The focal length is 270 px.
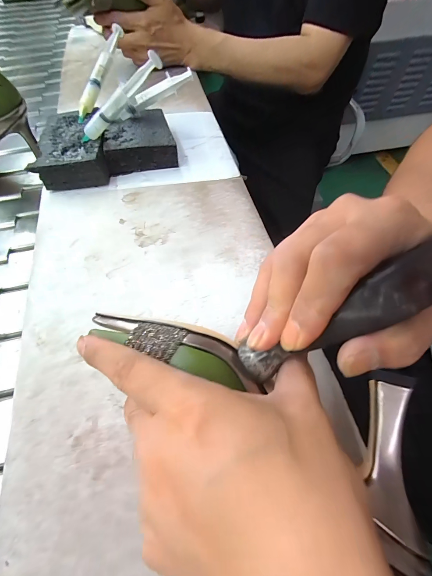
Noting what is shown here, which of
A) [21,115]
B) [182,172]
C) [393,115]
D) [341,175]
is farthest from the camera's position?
[341,175]

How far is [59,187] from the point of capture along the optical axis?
12.88 inches

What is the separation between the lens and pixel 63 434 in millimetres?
193

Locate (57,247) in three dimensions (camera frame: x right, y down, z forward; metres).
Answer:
(-0.170, -0.044, 0.284)

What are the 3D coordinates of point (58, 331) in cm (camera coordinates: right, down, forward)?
(-13.9, 3.8, 23.5)

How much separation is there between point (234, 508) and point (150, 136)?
0.37 metres

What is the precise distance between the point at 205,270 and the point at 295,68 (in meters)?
0.47

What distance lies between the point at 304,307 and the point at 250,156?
0.68m

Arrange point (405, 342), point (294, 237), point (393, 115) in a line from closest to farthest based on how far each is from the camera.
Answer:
point (405, 342), point (294, 237), point (393, 115)

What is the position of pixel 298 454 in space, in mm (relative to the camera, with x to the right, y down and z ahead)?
(32, 64, 103)

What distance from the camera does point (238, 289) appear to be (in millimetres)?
255

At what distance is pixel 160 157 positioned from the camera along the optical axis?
1.102ft

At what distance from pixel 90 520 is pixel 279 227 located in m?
0.85

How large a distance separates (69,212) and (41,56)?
718mm

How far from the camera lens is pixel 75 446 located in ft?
0.62

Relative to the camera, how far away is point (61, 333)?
23.5 cm

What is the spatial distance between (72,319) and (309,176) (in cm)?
73.9

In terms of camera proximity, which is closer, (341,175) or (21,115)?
(21,115)

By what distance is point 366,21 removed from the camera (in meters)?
0.51

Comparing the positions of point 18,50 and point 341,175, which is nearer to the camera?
point 18,50

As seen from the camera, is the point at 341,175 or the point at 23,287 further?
the point at 341,175

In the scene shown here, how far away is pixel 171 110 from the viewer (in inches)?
16.81

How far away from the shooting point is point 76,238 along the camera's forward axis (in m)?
0.29
